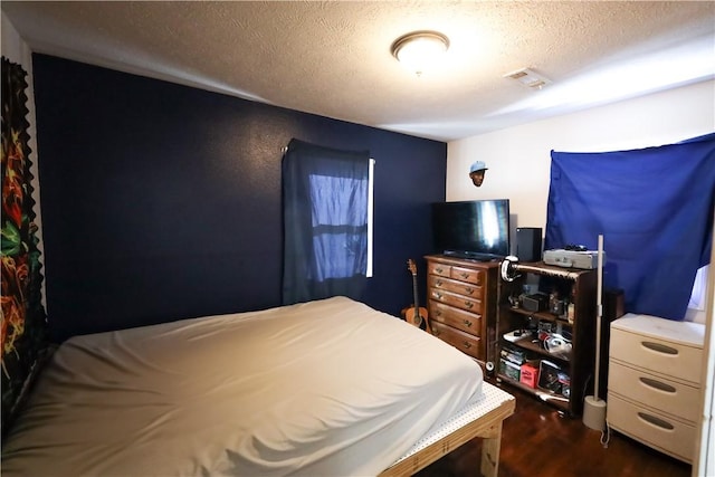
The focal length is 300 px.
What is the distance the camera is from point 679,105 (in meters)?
1.99

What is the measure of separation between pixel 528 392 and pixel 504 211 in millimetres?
1473

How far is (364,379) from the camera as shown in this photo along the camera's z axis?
4.50 ft

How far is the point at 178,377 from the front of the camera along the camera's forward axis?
136cm

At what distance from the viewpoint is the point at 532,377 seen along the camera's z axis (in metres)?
2.35

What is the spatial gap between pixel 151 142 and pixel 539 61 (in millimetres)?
2458

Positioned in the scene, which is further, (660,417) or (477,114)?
(477,114)

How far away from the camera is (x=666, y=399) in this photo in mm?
1722

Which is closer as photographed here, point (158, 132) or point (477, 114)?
point (158, 132)

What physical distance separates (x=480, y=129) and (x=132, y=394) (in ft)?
10.7

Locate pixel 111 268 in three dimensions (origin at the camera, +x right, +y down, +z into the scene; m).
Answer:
(-1.60, 0.20, 1.93)

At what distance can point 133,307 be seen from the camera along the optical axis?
201cm

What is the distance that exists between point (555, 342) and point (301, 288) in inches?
81.6

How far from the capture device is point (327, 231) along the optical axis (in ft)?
8.89

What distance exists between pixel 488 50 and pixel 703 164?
1.58 meters

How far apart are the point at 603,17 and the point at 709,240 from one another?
5.14 feet

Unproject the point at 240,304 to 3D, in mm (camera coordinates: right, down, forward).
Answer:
(-935, 528, 2393)

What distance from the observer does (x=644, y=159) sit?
81.7 inches

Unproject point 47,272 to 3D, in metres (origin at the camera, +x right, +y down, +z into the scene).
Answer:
(-1.85, 0.20, 1.78)

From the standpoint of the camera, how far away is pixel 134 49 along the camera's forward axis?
1622 millimetres

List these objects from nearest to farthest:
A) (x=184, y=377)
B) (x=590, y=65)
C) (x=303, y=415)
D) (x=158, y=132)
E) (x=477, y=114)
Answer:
1. (x=303, y=415)
2. (x=184, y=377)
3. (x=590, y=65)
4. (x=158, y=132)
5. (x=477, y=114)

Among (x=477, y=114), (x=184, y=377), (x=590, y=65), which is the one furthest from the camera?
(x=477, y=114)

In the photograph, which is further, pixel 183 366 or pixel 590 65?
pixel 590 65
